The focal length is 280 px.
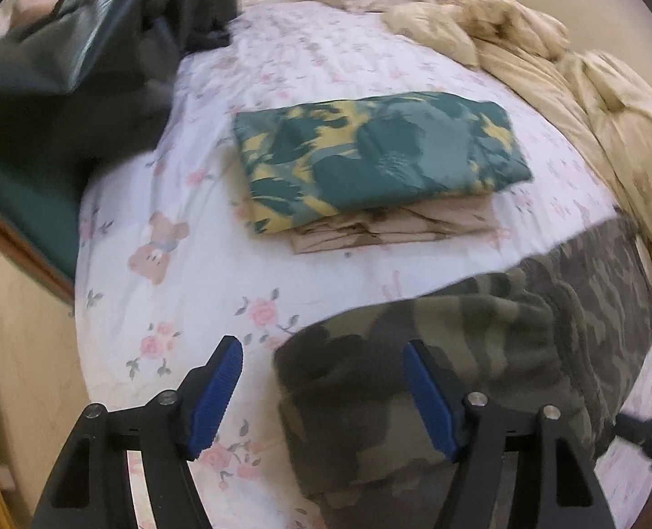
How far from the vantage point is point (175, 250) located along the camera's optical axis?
0.680 feet

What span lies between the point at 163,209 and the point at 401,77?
0.452 metres

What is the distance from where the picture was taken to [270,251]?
22.5cm

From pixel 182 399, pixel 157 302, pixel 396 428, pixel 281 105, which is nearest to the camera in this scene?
pixel 182 399

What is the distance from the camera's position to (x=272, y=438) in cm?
16.0

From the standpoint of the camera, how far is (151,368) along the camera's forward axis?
0.547ft

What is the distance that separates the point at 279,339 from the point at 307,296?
4.0cm

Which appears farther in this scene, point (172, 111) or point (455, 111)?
point (172, 111)

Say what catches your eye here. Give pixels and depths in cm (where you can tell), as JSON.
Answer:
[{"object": "beige duvet", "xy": [592, 93]}, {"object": "camouflage pants", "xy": [479, 342], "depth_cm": 13.5}, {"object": "dark jacket", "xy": [71, 71]}, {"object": "flowered sheet", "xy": [184, 297], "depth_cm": 19.5}]

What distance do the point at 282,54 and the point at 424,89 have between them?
28.0 centimetres

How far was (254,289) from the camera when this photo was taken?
210 millimetres

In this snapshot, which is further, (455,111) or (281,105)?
(281,105)

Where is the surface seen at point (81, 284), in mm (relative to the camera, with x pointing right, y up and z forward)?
(-209, -16, 170)

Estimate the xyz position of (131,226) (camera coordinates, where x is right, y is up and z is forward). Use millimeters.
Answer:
(-170, 35, 200)

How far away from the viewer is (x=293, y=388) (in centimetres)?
13.5

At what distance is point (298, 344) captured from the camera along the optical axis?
0.145 m

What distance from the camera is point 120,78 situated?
128 mm

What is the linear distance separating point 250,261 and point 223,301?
3.9 cm
